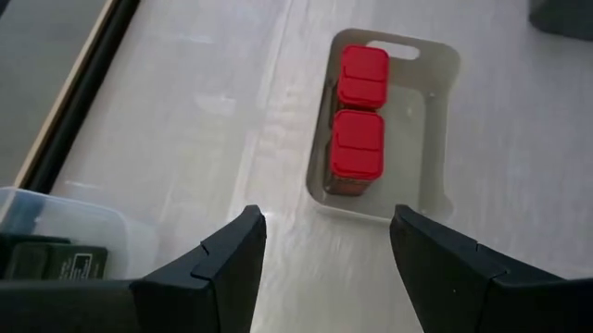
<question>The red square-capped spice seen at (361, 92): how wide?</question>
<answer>4.6 centimetres</answer>
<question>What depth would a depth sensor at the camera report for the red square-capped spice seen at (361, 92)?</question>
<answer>28.7 centimetres</answer>
